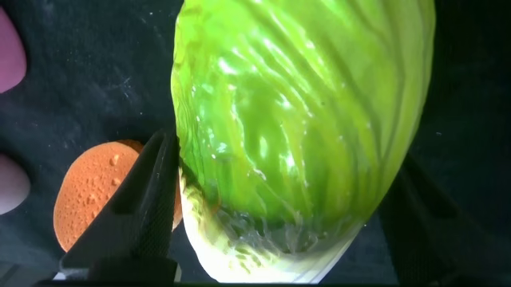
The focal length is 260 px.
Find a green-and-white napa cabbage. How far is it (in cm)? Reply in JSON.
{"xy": [303, 104], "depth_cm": 6.7}
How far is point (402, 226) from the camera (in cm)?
8.7
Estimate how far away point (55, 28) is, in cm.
13.1
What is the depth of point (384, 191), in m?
0.08
